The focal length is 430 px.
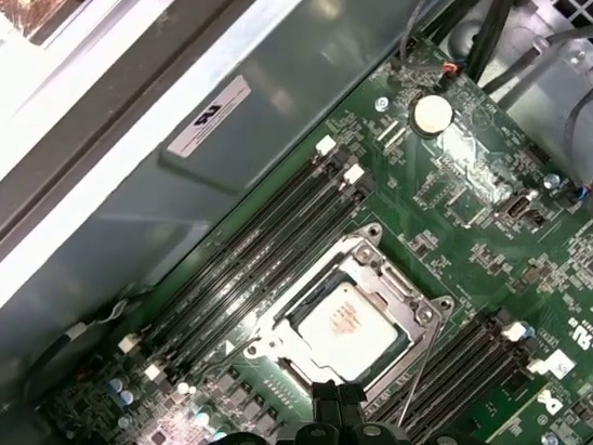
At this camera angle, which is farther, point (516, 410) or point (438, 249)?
point (438, 249)

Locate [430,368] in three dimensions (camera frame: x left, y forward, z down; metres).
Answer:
(-0.072, 0.226, 0.079)

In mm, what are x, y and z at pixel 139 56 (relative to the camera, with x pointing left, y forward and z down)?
(33, 90, -34)

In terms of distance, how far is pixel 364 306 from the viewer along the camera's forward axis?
225 mm

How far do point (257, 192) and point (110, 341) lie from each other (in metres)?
0.120

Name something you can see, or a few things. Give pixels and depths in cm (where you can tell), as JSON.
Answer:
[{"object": "cpu cover", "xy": [398, 293], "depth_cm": 22.6}, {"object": "thin wire locking lever", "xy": [420, 375]}]

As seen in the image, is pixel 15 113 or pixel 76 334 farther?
pixel 15 113

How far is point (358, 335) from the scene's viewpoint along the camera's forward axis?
0.740 ft

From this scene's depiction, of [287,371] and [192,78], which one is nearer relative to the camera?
[192,78]

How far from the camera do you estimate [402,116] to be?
234mm

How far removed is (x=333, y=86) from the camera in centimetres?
21.0

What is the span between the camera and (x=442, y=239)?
231 mm

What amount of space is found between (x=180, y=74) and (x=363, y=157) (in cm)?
15.7

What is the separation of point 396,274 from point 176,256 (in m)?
0.119

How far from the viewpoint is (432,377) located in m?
0.226

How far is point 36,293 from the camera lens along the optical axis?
0.139 m

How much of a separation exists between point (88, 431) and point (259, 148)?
0.190 m

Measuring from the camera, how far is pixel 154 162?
12.3 cm
